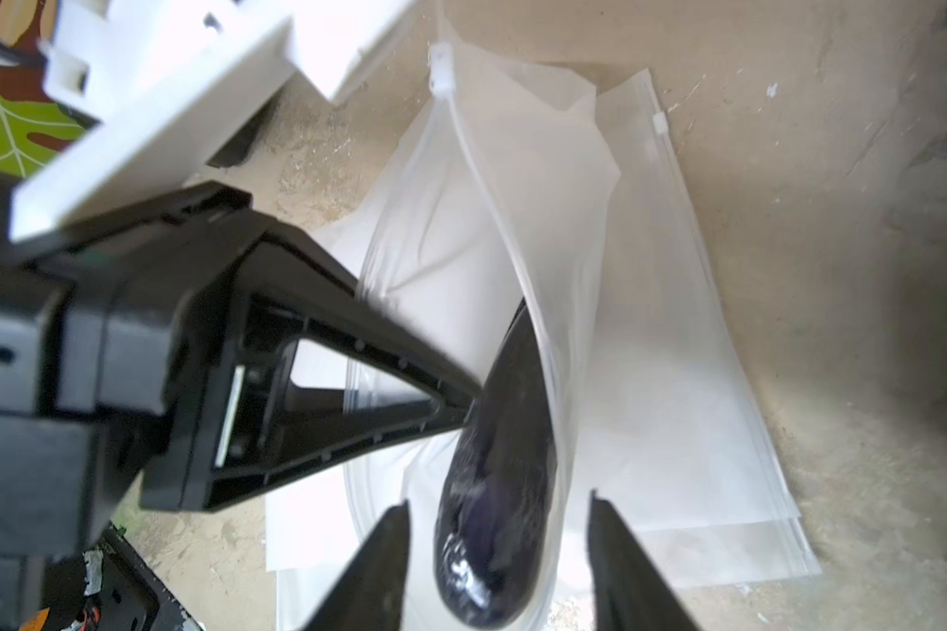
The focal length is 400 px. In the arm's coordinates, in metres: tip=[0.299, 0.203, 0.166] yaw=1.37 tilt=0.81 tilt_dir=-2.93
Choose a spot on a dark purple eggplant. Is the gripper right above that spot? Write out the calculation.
Dark purple eggplant: at (483, 561)
Spot straight below the gripper: (520, 512)
Gap right in the picture ≈ -0.008 m
Gap up in the picture ≈ -0.010 m
Picture right, in the arm's axes = (cos(yaw), sin(yaw)) = (cos(1.37), sin(1.37)) = (0.199, 0.980)
Picture up, in the arm's axes = (-sin(yaw), cos(yaw)) = (-0.980, 0.199)
Move = gap right * picture right + gap up * picture up = -0.008 * (0.199, 0.980) + (-0.010) * (-0.980, 0.199) = (0.008, -0.010) m
New position = tip + move = (0.299, 0.203) + (0.008, -0.010) = (0.307, 0.193) m
Length of the move = sqrt(0.008^2 + (-0.010)^2) = 0.013 m
Lined up (within 0.02 m)? 0.013 < 0.02, so yes
